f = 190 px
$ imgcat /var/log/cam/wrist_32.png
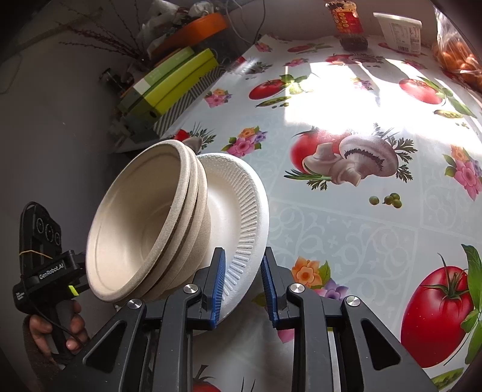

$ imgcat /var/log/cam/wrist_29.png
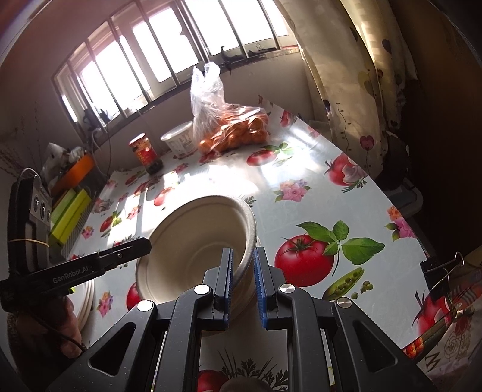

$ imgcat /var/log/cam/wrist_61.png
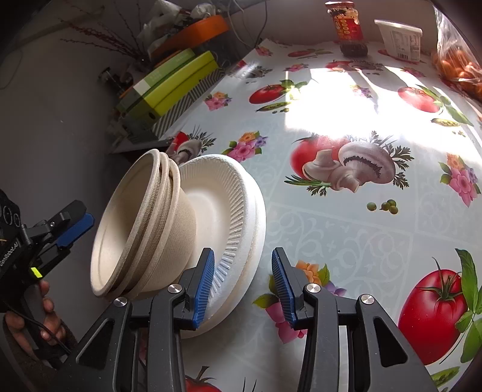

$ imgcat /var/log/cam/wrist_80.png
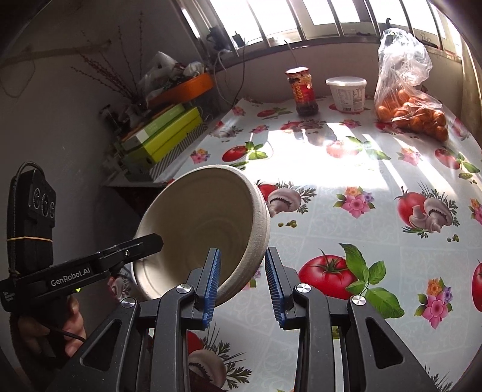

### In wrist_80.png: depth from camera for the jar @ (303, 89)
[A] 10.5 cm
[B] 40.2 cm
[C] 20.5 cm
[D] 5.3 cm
B

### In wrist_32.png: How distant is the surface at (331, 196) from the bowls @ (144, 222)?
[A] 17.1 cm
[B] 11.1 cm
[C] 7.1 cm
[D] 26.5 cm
A

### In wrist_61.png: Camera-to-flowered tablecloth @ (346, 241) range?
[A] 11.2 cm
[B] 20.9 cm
A

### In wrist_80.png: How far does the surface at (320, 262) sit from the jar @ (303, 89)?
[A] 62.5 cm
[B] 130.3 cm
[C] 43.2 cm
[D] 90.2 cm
C

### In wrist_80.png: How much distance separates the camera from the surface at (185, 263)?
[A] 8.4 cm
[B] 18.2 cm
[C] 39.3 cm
B

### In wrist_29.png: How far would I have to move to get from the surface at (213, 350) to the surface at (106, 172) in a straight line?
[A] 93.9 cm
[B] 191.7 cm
A

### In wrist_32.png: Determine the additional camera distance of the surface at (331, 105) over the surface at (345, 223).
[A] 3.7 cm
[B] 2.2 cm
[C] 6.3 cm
C

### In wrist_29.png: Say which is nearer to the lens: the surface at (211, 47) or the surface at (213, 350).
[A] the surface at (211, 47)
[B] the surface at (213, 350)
B

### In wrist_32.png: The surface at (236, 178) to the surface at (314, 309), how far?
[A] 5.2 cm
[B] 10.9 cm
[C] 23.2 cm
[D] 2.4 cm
B

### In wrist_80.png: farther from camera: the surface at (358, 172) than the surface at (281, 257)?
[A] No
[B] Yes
B

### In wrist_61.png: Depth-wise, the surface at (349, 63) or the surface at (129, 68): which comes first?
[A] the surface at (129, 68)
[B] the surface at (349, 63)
B

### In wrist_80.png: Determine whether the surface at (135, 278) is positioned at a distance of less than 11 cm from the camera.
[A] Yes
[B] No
B

